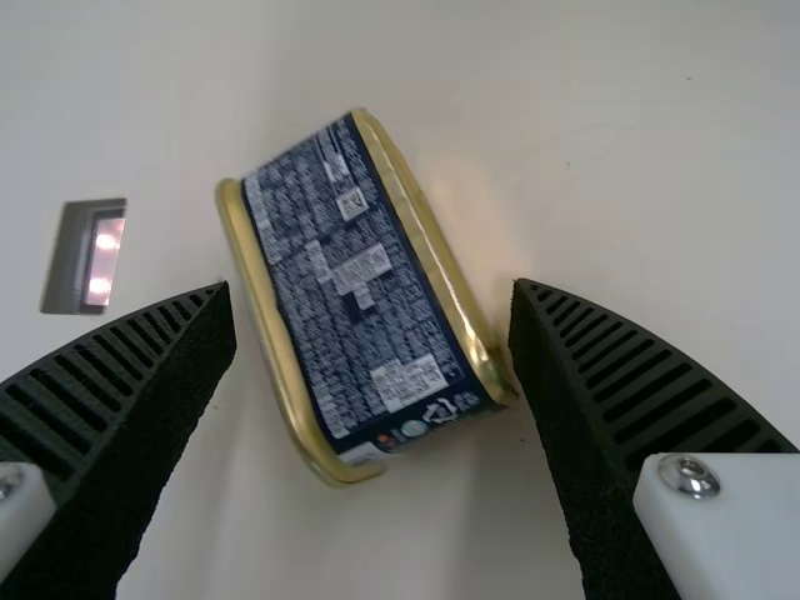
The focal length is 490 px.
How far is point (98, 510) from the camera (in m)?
0.077
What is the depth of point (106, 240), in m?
0.249
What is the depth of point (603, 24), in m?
0.186
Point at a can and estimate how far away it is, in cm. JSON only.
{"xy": [376, 336], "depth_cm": 14.0}
